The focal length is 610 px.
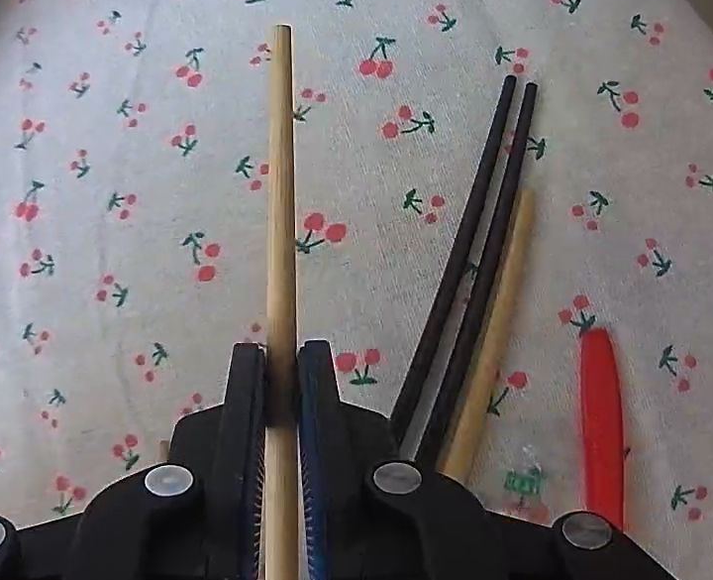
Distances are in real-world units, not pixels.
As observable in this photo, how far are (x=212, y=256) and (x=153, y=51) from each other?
3.79 inches

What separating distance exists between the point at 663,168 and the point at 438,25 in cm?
9.3

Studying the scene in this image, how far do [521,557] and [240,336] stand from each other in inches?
5.24

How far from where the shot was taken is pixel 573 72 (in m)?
0.19

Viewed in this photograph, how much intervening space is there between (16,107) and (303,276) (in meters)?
0.16

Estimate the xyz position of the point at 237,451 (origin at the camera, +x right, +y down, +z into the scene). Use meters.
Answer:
(-0.018, 0.025, 0.090)

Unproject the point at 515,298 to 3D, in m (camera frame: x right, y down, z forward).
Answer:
(0.047, 0.003, 0.176)

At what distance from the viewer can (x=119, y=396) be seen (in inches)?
7.73

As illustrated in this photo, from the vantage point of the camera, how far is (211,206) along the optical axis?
0.673ft

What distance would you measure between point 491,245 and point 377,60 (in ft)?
0.26

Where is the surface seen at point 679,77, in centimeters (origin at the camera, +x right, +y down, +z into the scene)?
(11.3, -6.7, 17.9)

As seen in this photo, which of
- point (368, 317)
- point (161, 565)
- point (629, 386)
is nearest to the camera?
point (161, 565)

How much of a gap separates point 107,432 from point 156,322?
43 millimetres

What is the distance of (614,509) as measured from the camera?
0.501 ft

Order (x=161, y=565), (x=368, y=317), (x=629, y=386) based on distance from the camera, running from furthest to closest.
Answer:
(x=368, y=317) → (x=629, y=386) → (x=161, y=565)

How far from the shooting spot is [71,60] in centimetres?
23.6

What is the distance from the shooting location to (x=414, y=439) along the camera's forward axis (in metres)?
0.17

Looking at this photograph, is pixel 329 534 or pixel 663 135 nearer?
pixel 329 534

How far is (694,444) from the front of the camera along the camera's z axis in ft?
0.51

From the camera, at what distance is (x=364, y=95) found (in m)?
0.20

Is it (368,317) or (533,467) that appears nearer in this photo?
(533,467)

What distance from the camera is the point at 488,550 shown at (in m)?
0.07
